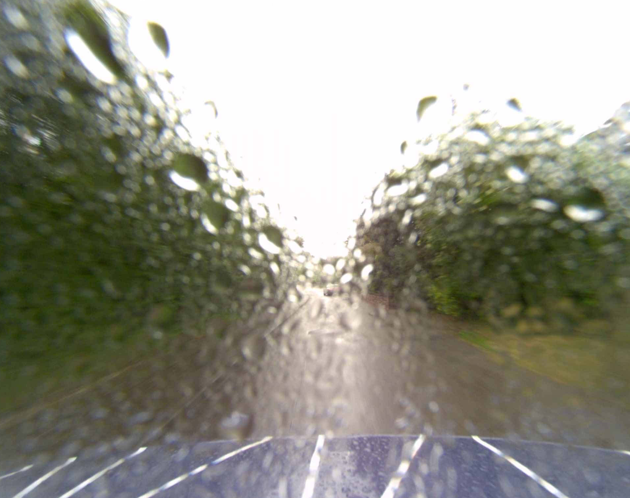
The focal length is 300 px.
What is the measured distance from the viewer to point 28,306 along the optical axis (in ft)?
13.2

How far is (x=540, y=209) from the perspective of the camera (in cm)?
688

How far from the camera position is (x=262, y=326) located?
11.2 meters

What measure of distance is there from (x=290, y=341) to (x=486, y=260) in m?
5.66

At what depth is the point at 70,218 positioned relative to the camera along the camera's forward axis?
676 centimetres

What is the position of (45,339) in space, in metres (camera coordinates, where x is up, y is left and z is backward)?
(-1.17, 3.46, -3.83)

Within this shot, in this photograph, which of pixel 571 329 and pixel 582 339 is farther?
pixel 571 329

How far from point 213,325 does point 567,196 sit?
31.5ft

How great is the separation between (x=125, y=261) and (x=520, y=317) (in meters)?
8.93

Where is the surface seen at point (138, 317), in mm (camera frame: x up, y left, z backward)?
(-1600, 4070, -6897)

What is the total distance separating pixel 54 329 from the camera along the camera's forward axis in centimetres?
397

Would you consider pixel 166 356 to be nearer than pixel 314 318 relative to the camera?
Yes

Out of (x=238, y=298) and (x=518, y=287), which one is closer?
(x=518, y=287)

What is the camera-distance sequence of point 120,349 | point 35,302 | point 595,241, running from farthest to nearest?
point 595,241
point 120,349
point 35,302

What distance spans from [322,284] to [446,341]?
65.4 metres

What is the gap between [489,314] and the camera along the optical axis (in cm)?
755

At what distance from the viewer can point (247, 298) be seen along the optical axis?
14112 mm

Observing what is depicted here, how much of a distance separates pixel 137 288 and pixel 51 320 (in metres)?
1.79

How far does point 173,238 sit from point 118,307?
1603 millimetres

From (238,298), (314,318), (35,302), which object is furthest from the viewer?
(314,318)

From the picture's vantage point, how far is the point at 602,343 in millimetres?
5284

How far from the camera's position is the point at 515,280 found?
6880 mm

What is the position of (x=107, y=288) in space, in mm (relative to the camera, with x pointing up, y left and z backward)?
(-614, 3115, -4551)
